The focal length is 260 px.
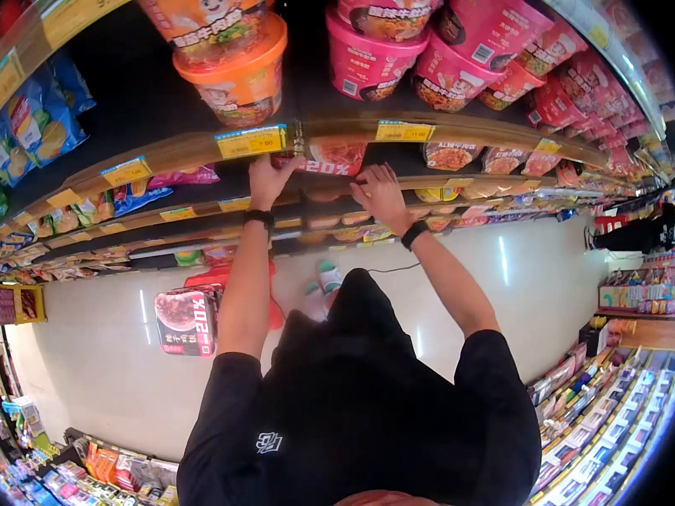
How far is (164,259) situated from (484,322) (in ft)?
4.68

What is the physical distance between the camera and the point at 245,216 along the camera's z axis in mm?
454

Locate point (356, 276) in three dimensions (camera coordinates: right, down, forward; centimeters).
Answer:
(6.8, 8.7, 94.0)

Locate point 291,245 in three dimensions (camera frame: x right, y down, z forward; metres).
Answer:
(-0.239, -0.037, 1.341)

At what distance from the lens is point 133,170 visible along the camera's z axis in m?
0.27

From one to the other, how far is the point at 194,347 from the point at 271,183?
458mm

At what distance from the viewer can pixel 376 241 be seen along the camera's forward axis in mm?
1463

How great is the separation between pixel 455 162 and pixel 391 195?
0.710 ft

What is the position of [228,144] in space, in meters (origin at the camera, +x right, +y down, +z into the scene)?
(-0.135, -0.137, 0.285)

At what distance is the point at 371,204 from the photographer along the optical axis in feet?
1.68

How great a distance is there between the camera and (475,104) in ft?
1.07

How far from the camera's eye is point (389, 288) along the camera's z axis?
430.9 centimetres

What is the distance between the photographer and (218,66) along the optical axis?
0.16 meters

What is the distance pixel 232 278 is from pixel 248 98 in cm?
26.9

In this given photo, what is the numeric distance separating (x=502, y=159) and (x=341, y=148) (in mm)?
430

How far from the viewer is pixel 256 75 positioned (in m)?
0.19

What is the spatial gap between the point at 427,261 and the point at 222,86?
1.324 feet

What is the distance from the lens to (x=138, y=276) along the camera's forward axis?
121.6cm
